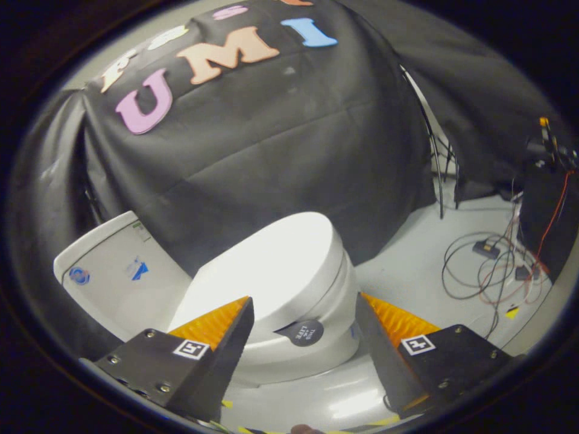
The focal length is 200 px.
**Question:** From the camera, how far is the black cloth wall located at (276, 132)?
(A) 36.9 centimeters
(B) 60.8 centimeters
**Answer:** B

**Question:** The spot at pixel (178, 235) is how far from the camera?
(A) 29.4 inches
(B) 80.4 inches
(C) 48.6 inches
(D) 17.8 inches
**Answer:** A

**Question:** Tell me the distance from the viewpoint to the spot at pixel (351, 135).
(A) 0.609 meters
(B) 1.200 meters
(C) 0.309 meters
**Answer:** A

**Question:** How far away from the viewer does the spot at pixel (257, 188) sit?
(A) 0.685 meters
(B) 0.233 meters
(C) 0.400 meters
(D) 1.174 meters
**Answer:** A

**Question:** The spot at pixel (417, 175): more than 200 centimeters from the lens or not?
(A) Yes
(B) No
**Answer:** B

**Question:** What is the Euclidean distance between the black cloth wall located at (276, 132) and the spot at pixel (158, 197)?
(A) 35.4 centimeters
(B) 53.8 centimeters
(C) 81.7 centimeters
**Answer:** B

